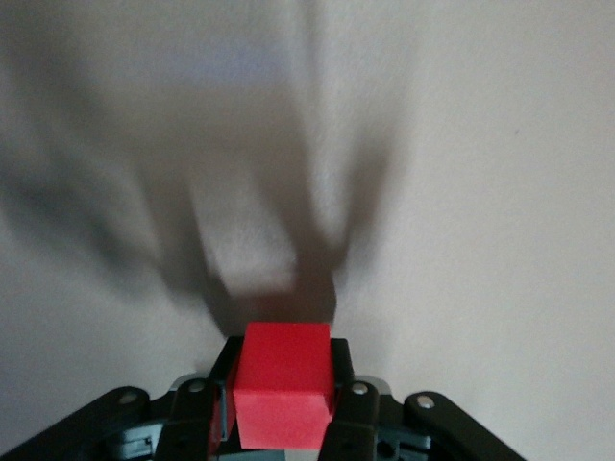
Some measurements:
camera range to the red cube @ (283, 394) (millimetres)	127
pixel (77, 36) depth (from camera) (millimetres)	98
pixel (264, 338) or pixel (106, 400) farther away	pixel (264, 338)
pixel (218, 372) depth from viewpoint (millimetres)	130
